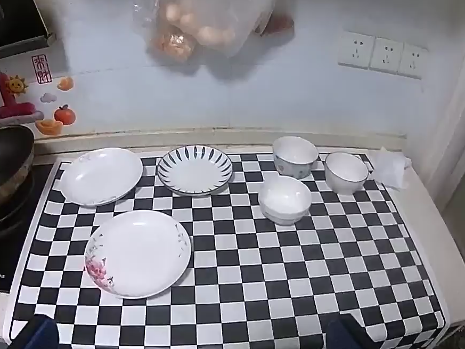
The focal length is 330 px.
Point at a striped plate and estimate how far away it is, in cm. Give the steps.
Pixel: (195, 171)
Opposite edges: (156, 171), (232, 171)
Size in the image = 232 - 156 = 76 px
Real size: about 17.5 cm
Distance = focal length * real size / size in the image = 330 * 17.5 / 76 = 76.0 cm
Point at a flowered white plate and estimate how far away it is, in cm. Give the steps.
Pixel: (138, 253)
Opposite edges: (84, 254), (191, 254)
Size in the image = 191 - 84 = 107 px
Real size: about 19.7 cm
Distance = focal length * real size / size in the image = 330 * 19.7 / 107 = 60.8 cm
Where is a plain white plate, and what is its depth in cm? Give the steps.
Pixel: (101, 176)
Opposite edges: (59, 189), (142, 164)
Size in the image = sqrt((142 - 59)^2 + (189 - 164)^2) = 87 px
Real size: about 20.8 cm
Distance = focal length * real size / size in the image = 330 * 20.8 / 87 = 78.9 cm
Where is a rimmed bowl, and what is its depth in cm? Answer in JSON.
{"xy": [347, 172], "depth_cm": 68.2}
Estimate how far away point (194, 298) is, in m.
0.537
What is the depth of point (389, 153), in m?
0.762
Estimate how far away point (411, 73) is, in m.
0.623
